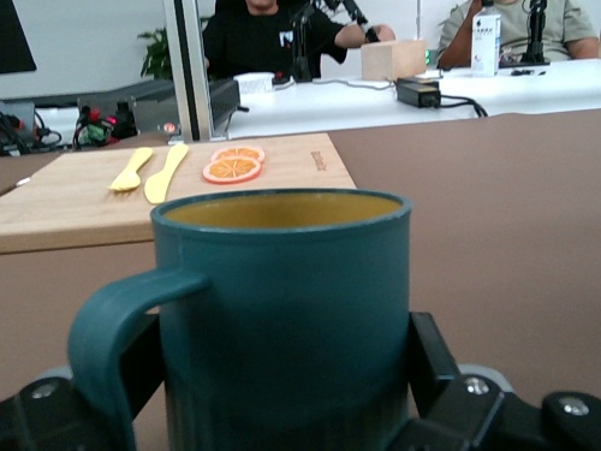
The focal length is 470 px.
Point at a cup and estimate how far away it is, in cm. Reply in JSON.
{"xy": [279, 288], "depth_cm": 10.4}
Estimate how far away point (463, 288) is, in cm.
27.0
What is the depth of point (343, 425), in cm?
11.2
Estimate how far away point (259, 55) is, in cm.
188.9
